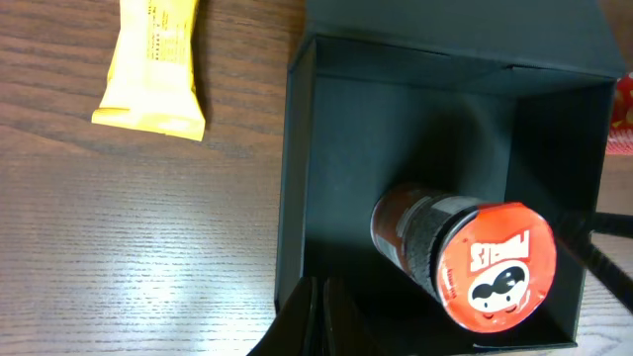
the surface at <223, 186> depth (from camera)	23.5 cm
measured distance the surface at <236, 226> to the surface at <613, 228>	22.1 cm
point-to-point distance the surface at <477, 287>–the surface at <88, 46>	27.4 cm
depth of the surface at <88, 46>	20.6 cm
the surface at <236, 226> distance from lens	24.1 cm
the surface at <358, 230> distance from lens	25.9 cm
